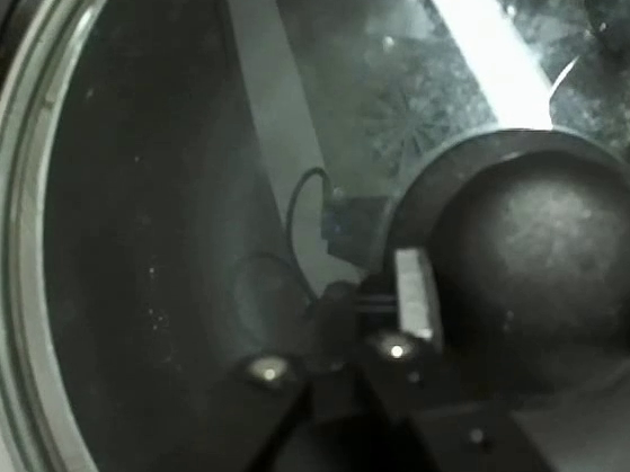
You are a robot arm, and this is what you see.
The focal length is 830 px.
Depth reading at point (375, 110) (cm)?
20.5 cm
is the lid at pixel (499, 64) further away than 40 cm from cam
no
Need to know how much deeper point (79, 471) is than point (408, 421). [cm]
10.7 cm
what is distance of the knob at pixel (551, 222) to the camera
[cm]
14.9 cm
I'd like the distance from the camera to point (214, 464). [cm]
10.1 cm
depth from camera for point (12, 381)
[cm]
20.8 cm
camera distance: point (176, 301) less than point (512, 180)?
no
